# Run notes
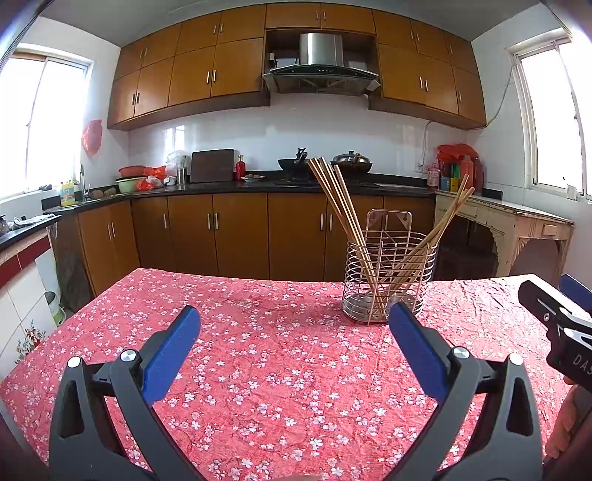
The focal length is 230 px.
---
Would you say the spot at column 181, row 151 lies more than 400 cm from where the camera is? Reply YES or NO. NO
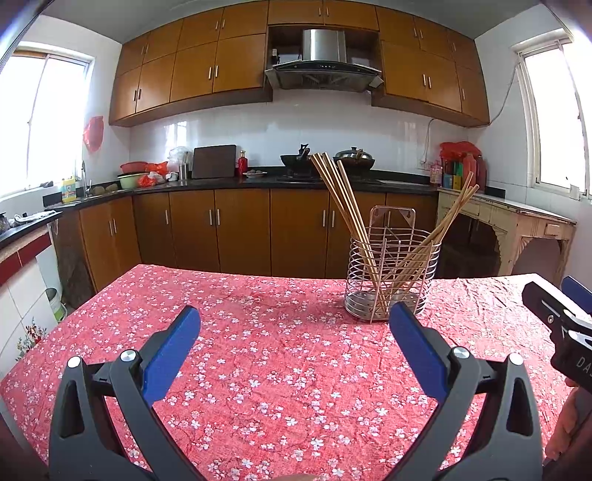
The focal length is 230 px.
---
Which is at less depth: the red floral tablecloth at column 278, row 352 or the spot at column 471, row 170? red floral tablecloth at column 278, row 352
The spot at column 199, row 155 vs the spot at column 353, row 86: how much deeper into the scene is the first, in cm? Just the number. 30
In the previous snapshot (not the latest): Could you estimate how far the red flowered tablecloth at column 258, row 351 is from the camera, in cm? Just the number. 27
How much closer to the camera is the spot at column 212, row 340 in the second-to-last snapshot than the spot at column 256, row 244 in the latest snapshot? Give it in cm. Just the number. 124
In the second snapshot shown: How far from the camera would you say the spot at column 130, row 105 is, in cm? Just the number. 141
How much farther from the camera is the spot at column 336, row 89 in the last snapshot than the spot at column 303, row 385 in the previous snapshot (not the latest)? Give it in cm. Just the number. 145
